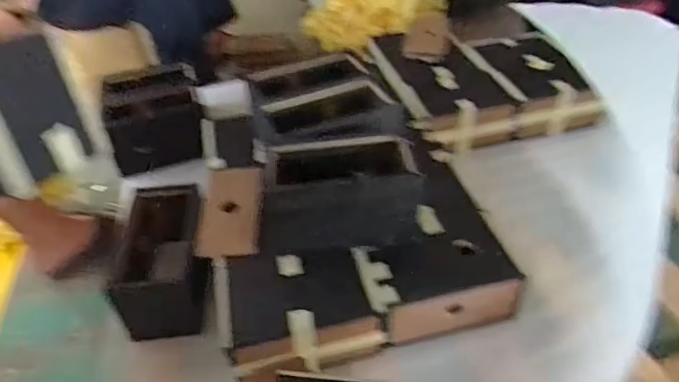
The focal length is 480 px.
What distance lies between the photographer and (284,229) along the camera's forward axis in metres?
0.706

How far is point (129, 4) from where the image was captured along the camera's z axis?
141.3 centimetres

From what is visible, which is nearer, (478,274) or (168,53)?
(478,274)

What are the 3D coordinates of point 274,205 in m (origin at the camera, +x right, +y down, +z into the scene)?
(-0.094, 0.021, 0.702)

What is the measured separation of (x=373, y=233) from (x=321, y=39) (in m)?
1.029

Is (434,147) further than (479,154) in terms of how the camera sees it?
No

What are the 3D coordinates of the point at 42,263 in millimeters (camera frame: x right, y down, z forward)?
(-590, 145, 963)

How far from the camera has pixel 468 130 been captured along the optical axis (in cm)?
101.8

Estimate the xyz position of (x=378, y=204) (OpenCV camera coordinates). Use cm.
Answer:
(5.6, 1.9, 69.4)

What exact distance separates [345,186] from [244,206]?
18.3cm

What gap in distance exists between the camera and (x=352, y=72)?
2.897 feet

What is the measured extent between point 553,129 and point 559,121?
2.1cm

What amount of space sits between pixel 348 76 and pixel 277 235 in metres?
0.341

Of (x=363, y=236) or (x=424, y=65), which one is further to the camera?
(x=424, y=65)

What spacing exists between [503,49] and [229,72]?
864mm

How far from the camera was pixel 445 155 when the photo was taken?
2.794 ft

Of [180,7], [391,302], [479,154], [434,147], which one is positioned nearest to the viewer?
[391,302]

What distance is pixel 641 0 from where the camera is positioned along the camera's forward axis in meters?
1.317

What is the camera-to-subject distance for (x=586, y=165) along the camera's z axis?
3.164ft

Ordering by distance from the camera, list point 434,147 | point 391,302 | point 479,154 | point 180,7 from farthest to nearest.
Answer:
point 180,7 → point 479,154 → point 434,147 → point 391,302

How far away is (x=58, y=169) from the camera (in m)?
0.481

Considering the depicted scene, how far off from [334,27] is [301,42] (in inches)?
4.65

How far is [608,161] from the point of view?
0.908 metres
